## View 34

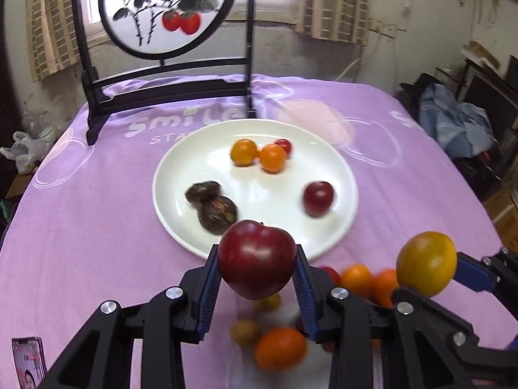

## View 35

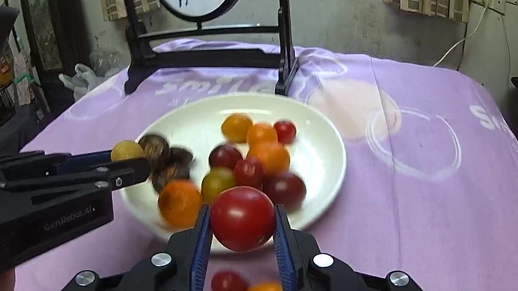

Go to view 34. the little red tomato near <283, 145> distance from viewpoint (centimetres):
32
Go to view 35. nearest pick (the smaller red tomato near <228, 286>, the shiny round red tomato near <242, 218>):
shiny round red tomato
